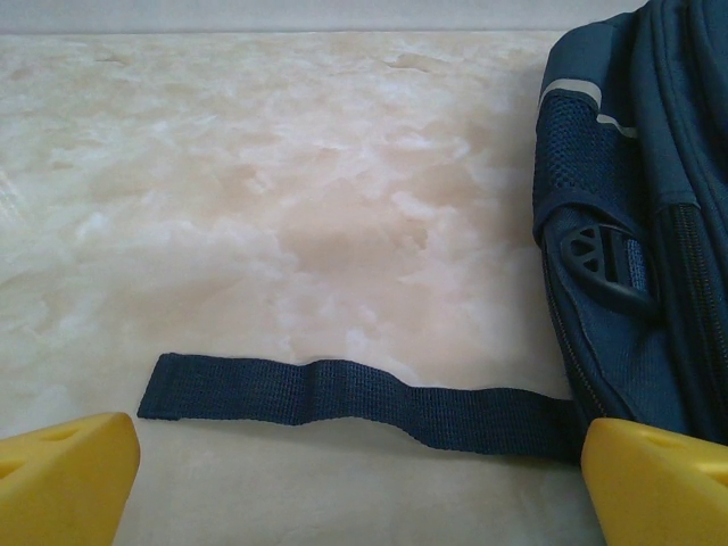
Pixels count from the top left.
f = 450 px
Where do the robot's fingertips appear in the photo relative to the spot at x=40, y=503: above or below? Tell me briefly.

In the photo, the robot's fingertips are above the spot at x=40, y=503.

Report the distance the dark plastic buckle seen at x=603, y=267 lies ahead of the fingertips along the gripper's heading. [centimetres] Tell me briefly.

About 7.1 cm, forward only.

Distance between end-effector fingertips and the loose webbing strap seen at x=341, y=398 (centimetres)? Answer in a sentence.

The loose webbing strap seen at x=341, y=398 is 6.1 cm away.

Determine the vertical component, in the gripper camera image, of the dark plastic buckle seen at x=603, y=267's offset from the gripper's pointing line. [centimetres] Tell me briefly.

0.7 cm up relative to the gripper axis.

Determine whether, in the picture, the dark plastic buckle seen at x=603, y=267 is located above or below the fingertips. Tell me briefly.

In the picture, the dark plastic buckle seen at x=603, y=267 is above the fingertips.

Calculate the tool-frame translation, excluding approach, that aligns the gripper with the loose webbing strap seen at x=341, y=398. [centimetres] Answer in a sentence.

The sideways and vertical offset from the gripper's axis to the loose webbing strap seen at x=341, y=398 is 0.6 cm to the left and 3.3 cm down.

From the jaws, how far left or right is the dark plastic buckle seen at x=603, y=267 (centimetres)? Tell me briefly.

Around 8.4 cm to the right.

